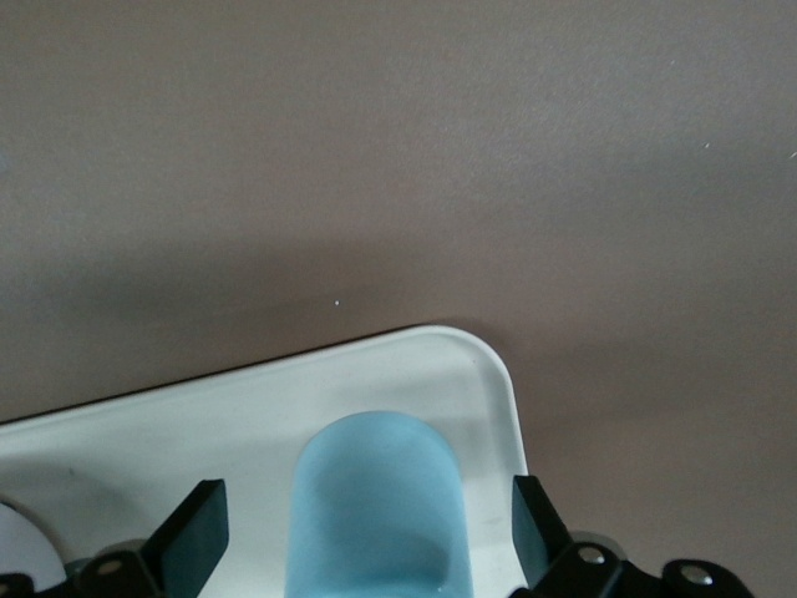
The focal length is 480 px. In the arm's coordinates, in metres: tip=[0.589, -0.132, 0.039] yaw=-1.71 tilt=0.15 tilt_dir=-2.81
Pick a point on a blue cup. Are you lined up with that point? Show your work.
Blue cup: at (380, 506)
Spot straight below the gripper: (372, 486)
Gap right in the picture ≈ 0.003 m
Gap up in the picture ≈ -0.004 m
Picture right, in the arm's axes = (cos(yaw), sin(yaw)) = (cos(-1.71), sin(-1.71)) = (-0.139, -0.990)
Picture up, in the arm's axes = (-sin(yaw), cos(yaw)) = (0.990, -0.139)
Move = gap right × picture right + gap up × picture up = 0.003 × (-0.139, -0.990) + (-0.004) × (0.990, -0.139) = (-0.004, -0.002) m
Target = tip + move = (0.589, -0.132) + (-0.004, -0.002) = (0.585, -0.134) m
Distance to move = √((-0.004)² + (-0.002)²) = 0.004 m
Lined up (within 0.02 m)? 0.004 < 0.02, so yes
